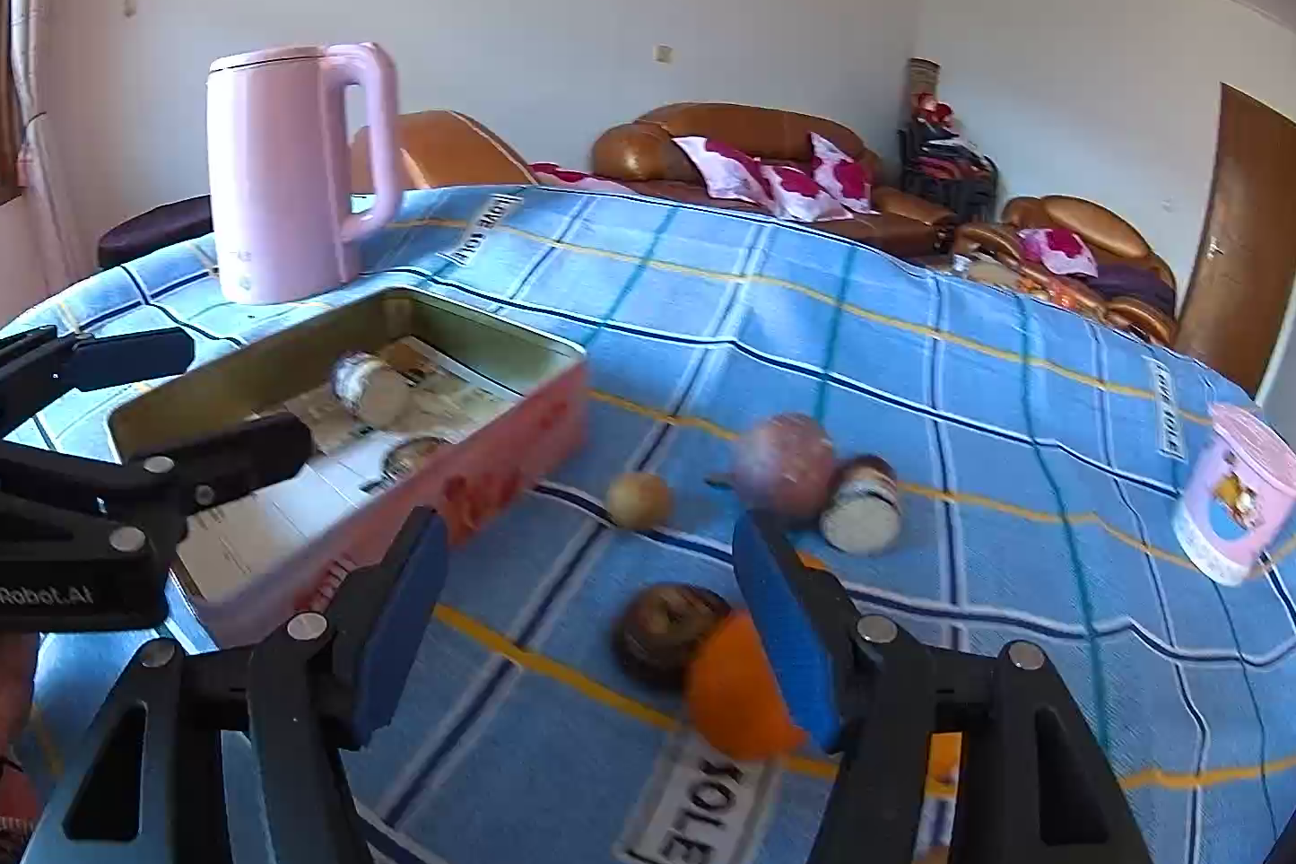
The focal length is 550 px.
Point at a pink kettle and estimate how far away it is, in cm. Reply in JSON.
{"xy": [290, 231], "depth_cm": 39.5}
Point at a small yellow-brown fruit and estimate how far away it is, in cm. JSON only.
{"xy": [638, 498], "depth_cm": 21.4}
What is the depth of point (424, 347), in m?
0.33
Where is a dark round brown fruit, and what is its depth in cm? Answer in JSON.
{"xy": [663, 627], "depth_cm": 15.7}
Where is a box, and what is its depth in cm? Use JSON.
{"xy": [479, 474], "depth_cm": 20.6}
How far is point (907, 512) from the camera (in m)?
0.23
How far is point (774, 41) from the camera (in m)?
2.72
